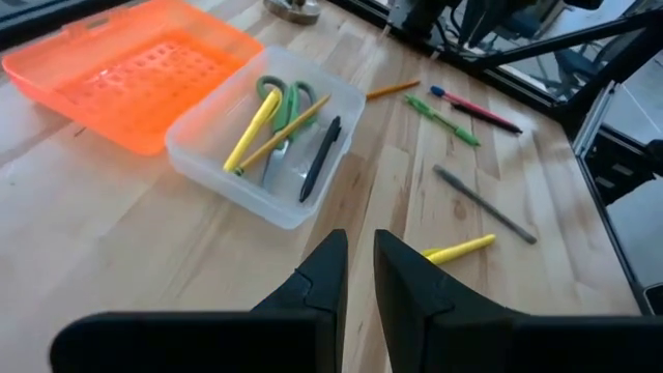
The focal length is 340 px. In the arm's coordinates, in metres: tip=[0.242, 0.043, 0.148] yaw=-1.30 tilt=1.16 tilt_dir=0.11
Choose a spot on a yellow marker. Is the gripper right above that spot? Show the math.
Yellow marker: pixel (270, 105)
Where the gripper would land: below the picture
Offset right in the picture ≈ -0.039 m
Offset up in the picture ≈ 0.248 m
Picture right, in the arm's axes = (cos(yaw), sin(yaw)) = (cos(-1.30), sin(-1.30)) = (0.267, -0.964)
Picture up, in the arm's axes = (-sin(yaw), cos(yaw)) = (0.964, 0.267)
Move = offset right × picture right + offset up × picture up = -0.039 × (0.267, -0.964) + 0.248 × (0.964, 0.267) = (0.229, 0.104) m
Target = tip + move = (0.242, 0.043) + (0.229, 0.104) = (0.471, 0.147) m
Distance to move = √(0.229² + 0.104²) = 0.252 m
Lined up (within 0.02 m)? 0.252 ≥ 0.02, so no
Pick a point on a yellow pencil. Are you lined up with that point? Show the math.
Yellow pencil: pixel (280, 136)
Where the gripper would land: below the picture
Offset right in the picture ≈ -0.023 m
Offset up in the picture ≈ 0.209 m
Picture right, in the arm's axes = (cos(yaw), sin(yaw)) = (cos(-1.30), sin(-1.30)) = (0.267, -0.964)
Picture up, in the arm's axes = (-sin(yaw), cos(yaw)) = (0.964, 0.267)
Move = offset right × picture right + offset up × picture up = -0.023 × (0.267, -0.964) + 0.209 × (0.964, 0.267) = (0.195, 0.078) m
Target = tip + move = (0.242, 0.043) + (0.195, 0.078) = (0.437, 0.121) m
Distance to move = √(0.195² + 0.078²) = 0.210 m
Lined up (within 0.02 m)? 0.210 ≥ 0.02, so no
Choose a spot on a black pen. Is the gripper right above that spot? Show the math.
Black pen: pixel (335, 127)
Where the gripper would land: below the picture
Offset right in the picture ≈ 0.037 m
Offset up in the picture ≈ 0.259 m
Picture right, in the arm's axes = (cos(yaw), sin(yaw)) = (cos(-1.30), sin(-1.30)) = (0.267, -0.964)
Picture up, in the arm's axes = (-sin(yaw), cos(yaw)) = (0.964, 0.267)
Move = offset right × picture right + offset up × picture up = 0.037 × (0.267, -0.964) + 0.259 × (0.964, 0.267) = (0.260, 0.033) m
Target = tip + move = (0.242, 0.043) + (0.260, 0.033) = (0.502, 0.076) m
Distance to move = √(0.260² + 0.033²) = 0.262 m
Lined up (within 0.02 m)? 0.262 ≥ 0.02, so no
